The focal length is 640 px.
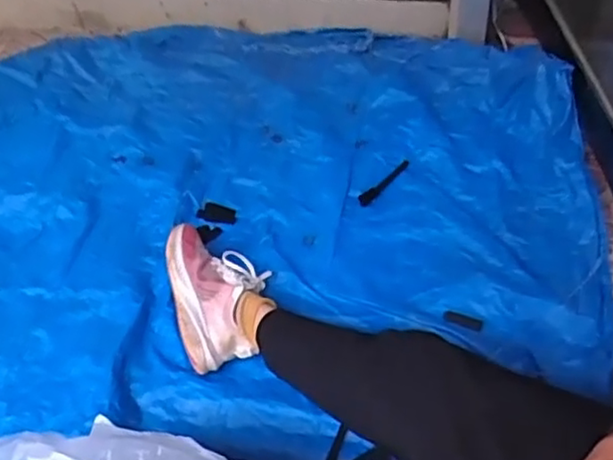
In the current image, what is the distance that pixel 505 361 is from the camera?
90.0 cm

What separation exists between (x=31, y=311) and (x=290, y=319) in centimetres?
44.7

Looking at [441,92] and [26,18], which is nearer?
[441,92]

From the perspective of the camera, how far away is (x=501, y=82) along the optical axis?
1.280 metres

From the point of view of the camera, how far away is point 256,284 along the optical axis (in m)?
0.958

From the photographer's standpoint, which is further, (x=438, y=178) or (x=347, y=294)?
(x=438, y=178)

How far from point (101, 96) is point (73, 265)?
0.426 meters

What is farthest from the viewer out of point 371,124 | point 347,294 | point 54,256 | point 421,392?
point 371,124

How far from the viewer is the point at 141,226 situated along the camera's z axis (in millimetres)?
1123

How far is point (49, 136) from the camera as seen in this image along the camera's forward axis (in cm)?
125.2

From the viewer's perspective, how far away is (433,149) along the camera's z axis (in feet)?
3.934

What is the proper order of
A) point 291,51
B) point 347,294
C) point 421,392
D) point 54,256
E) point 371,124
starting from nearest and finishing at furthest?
1. point 421,392
2. point 347,294
3. point 54,256
4. point 371,124
5. point 291,51

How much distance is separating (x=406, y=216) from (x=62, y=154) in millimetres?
656

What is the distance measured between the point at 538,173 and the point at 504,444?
2.354 feet

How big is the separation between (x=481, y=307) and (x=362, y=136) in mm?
434

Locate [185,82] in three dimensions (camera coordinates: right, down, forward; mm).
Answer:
(-256, -315, 1376)

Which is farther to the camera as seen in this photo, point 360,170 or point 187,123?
point 187,123

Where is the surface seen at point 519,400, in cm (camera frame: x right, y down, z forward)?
(18.4, 14.8, 55.3)

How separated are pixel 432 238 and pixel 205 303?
0.390 metres

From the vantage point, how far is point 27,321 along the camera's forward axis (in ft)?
3.359

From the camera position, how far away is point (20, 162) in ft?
4.016

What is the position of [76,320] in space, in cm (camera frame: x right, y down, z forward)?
(-35.3, 13.9, 101.0)

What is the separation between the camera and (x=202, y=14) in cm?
144.8
